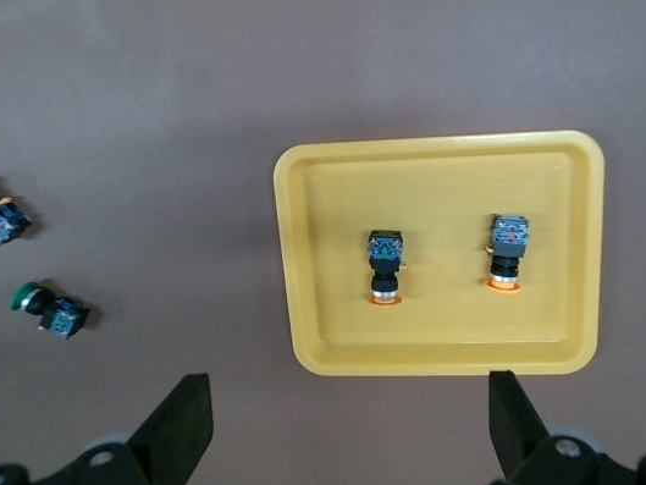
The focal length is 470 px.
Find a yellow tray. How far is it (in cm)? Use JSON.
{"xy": [436, 189], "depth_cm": 50.8}
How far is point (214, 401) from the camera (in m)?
0.594
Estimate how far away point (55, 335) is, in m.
0.597
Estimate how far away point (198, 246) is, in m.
0.551
